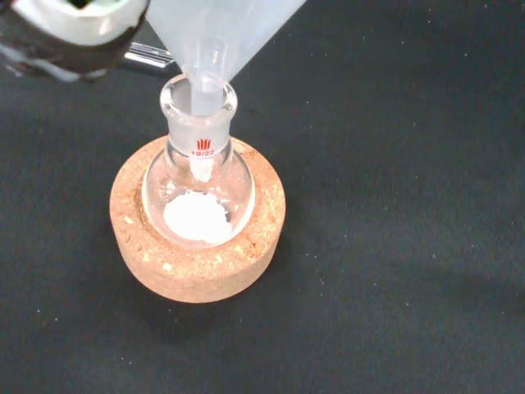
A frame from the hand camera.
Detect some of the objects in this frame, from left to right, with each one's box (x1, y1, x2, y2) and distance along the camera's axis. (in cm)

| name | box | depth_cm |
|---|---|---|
| cork ring stand | [110, 137, 285, 303] | 20.8 |
| glass round-bottom flask | [142, 76, 255, 249] | 20.8 |
| white powder | [163, 191, 232, 244] | 21.3 |

